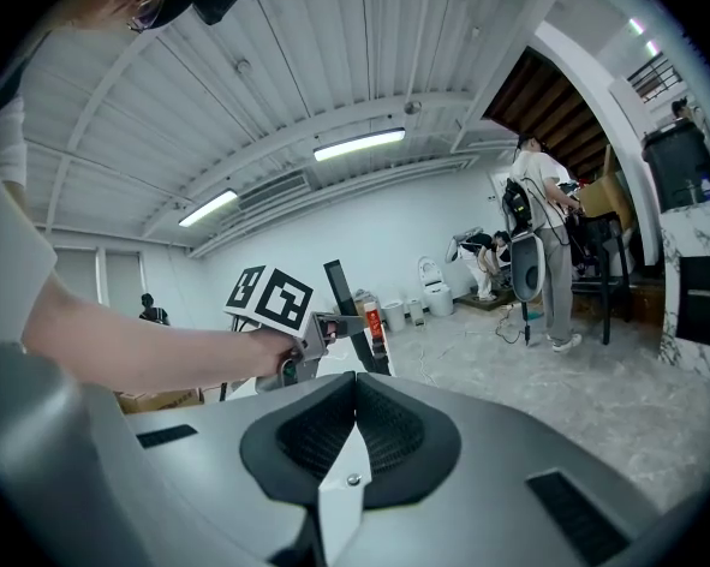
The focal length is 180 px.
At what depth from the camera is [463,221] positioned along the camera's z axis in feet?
12.607

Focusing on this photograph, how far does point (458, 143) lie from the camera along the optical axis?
9.415 ft

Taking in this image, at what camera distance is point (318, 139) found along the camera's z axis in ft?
8.367

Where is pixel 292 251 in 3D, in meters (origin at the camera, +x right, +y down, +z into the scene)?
(-1.450, -0.733, 4.053)

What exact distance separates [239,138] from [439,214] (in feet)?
13.761

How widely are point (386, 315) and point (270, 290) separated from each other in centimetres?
343.0

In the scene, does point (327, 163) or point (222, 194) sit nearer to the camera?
point (222, 194)

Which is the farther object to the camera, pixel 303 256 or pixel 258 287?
pixel 303 256

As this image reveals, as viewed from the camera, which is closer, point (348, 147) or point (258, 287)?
point (258, 287)

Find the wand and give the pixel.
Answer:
[341,287]

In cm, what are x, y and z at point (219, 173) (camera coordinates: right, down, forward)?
(-221.5, -176.2, 224.8)

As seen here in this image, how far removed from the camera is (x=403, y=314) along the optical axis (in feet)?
11.380

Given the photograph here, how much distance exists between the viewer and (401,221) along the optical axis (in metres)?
3.908

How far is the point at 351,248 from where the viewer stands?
3973 mm

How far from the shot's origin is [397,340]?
2983 mm

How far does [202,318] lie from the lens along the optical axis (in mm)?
3895

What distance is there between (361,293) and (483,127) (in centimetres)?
426.8

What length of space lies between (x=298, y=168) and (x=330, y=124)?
1.086 m
